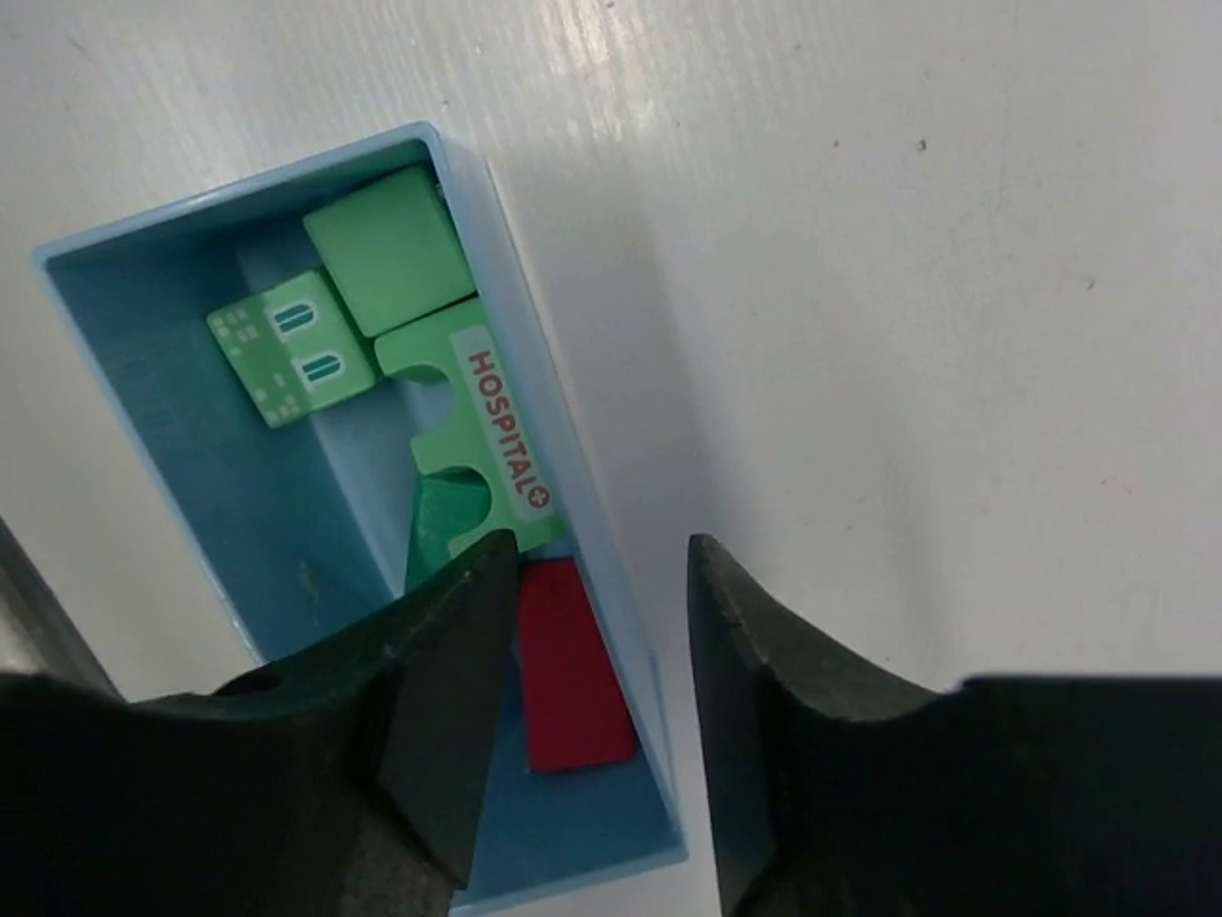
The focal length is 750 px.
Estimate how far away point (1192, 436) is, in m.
0.225
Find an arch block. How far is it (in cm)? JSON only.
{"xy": [478, 430], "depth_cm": 17.0}
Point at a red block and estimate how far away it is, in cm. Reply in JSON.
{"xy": [573, 669], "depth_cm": 20.2}
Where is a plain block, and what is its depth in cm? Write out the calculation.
Position in the image: (392, 237)
Edges: (362, 190), (423, 315)
Size in the image = √((423 - 362)² + (315 - 190)²) = 139 px
True size ≈ 2.9 cm
Depth = focal length · true size / size in the image = 750 · 2.9 / 139 = 15.6 cm
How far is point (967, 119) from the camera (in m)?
0.191
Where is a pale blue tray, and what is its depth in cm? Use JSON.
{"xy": [249, 516], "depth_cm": 16.4}
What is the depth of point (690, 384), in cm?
21.2
